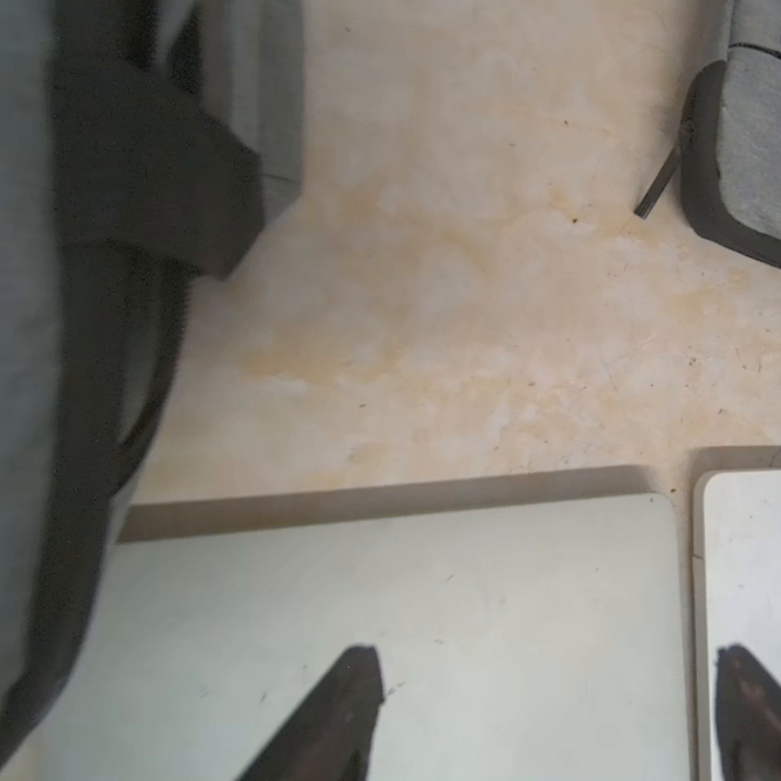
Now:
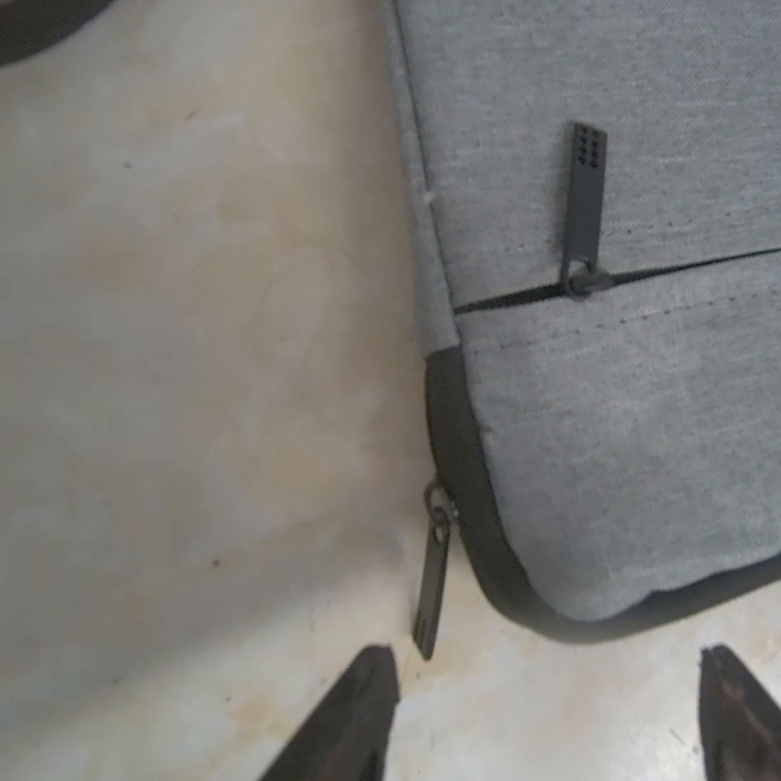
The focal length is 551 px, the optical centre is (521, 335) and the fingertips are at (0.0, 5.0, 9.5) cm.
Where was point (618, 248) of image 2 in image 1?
out of view
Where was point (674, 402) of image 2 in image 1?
out of view
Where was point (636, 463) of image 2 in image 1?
out of view
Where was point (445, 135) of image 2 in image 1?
out of view
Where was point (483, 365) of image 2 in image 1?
[734, 74]
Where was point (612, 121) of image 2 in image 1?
out of view
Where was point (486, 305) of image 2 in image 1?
[747, 46]
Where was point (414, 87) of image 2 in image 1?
out of view
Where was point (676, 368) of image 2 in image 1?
out of view
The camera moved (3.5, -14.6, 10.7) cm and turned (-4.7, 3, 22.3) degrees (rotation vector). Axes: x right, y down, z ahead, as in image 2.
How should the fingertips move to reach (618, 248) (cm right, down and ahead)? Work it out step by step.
Match in image 1: out of view, so can't triangulate
Depth by eye ≈ 11.7 cm
Right of the camera ≈ 2.1 cm
Down from the camera ≈ -1.7 cm
Offset = (right, down, depth) - fingertips = (2.1, -1.7, 11.7) - (0.0, 5.0, 9.5) = (2.1, -6.7, 2.2) cm
Between the fingers? no
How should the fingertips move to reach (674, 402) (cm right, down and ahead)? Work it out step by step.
Match in image 1: out of view, so can't triangulate
Depth by eye ≈ 11.9 cm
Right of the camera = (x - centre x) · depth / focal length = (674 - 521) · 11.9 / 551 = 3.3 cm
Down from the camera = (y - centre y) · depth / focal length = (402 - 335) · 11.9 / 551 = 1.4 cm
Offset = (right, down, depth) - fingertips = (3.3, 1.4, 11.9) - (0.0, 5.0, 9.5) = (3.3, -3.6, 2.4) cm
Between the fingers? no
